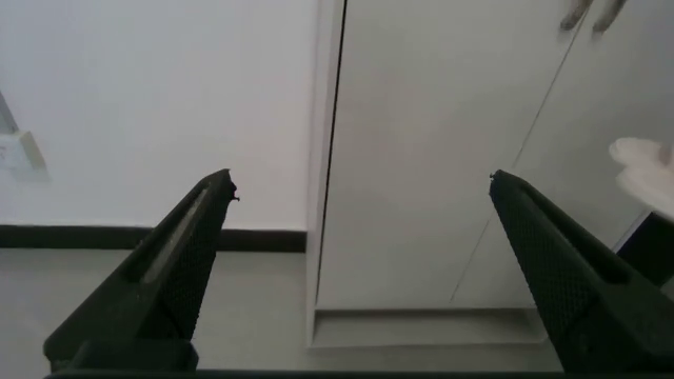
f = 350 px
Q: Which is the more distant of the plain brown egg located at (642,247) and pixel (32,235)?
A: I can't answer that: there isn't a plain brown egg in the photo.
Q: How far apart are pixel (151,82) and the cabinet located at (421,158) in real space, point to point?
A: ~47 cm
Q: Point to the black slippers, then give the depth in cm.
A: I can't find the black slippers in this picture.
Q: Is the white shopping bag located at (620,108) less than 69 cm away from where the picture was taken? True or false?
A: There isn't a white shopping bag in this view.
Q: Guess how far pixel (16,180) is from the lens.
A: ~64 cm
